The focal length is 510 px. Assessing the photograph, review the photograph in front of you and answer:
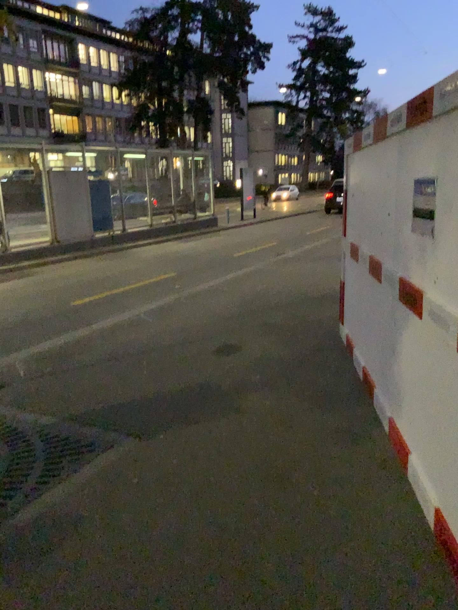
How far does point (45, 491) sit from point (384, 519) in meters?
1.90

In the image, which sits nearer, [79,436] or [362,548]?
[362,548]

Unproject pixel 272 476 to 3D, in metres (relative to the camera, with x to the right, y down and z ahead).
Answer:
(0.26, 1.06, 3.00)

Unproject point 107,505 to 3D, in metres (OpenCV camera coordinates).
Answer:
(-0.67, 1.14, 2.80)

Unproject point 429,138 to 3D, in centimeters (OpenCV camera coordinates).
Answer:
(96, -76, 241)

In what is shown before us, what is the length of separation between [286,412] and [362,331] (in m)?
1.01

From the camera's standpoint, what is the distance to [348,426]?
3.57 m

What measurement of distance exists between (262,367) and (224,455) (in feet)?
5.31

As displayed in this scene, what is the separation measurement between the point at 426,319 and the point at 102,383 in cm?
297

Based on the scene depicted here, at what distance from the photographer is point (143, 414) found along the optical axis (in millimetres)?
3914

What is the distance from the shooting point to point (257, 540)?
2465mm

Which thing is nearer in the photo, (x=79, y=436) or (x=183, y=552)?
(x=183, y=552)

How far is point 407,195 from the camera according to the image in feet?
9.06

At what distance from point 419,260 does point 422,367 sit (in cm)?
56

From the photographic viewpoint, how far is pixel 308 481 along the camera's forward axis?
294 centimetres

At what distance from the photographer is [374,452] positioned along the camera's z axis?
321 centimetres

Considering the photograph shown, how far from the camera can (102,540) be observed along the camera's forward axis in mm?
2512

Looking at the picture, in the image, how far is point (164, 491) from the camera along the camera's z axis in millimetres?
2910

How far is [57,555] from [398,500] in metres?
1.77

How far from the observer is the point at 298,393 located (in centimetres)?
419
